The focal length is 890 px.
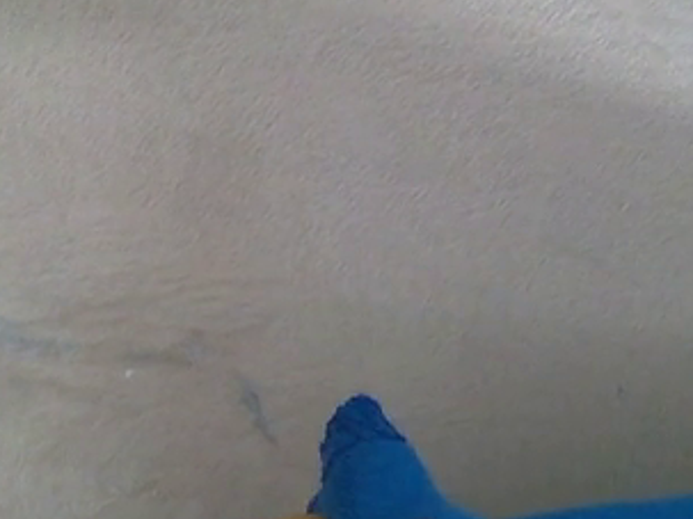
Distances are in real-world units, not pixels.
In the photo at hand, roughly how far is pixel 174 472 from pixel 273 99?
7.5 centimetres

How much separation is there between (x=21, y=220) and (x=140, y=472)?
5.4 centimetres

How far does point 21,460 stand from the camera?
0.556ft

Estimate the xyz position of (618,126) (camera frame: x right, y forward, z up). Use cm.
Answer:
(5.6, 18.5, 2.8)

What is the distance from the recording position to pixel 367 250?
0.18 metres

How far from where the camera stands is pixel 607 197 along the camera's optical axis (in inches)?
7.32

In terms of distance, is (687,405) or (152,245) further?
(687,405)

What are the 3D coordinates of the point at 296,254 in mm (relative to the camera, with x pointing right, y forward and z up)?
(-10, 175, 1)

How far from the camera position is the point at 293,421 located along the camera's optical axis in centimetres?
17.8

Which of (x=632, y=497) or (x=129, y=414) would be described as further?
(x=632, y=497)

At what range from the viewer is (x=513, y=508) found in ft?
0.62

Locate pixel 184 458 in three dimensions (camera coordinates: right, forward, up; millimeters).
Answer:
(-32, 175, -39)

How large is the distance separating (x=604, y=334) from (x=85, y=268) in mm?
107

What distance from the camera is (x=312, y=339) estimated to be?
17.8 cm

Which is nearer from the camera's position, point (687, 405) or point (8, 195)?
point (8, 195)

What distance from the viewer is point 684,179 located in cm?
18.9

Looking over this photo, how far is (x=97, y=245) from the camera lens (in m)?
0.17

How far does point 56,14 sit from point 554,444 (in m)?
0.13

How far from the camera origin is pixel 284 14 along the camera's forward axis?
0.560ft

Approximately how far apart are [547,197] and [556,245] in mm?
10

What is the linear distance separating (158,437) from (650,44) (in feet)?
0.42
